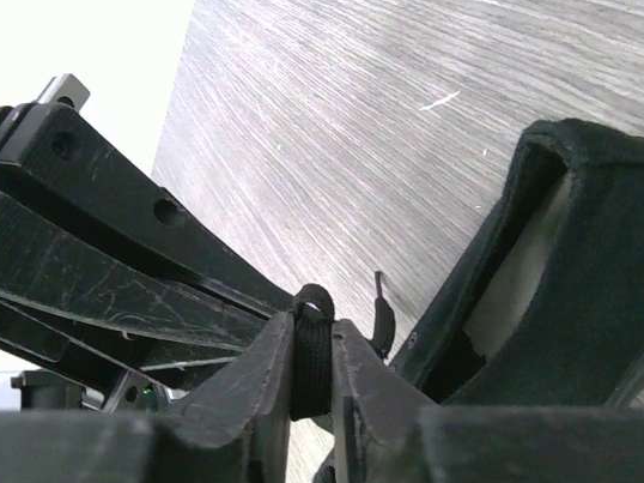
Of left or right, which half of the picture contains the shoe near (584, 284)?
A. left B. right
Answer: B
Suppose the planner flips the frame vertically. Which side, left or right, holds the pale insole near (499, 311)?
A. left B. right
Answer: B
